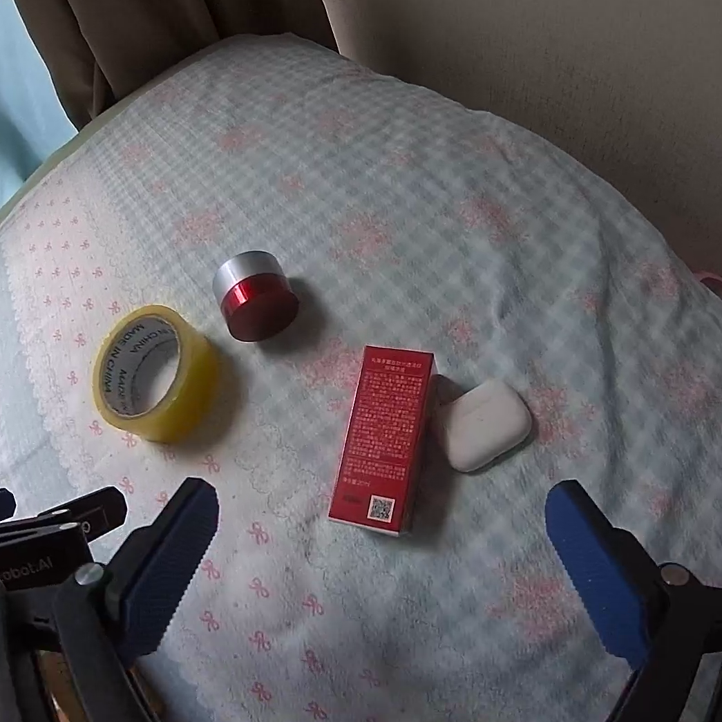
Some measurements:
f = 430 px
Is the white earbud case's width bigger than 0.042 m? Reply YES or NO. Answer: YES.
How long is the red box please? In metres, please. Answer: ~0.104 m.
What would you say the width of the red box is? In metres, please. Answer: ~0.044 m.
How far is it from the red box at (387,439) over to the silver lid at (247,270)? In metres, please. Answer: ~0.148 m.
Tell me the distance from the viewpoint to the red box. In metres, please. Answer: ~0.234 m.
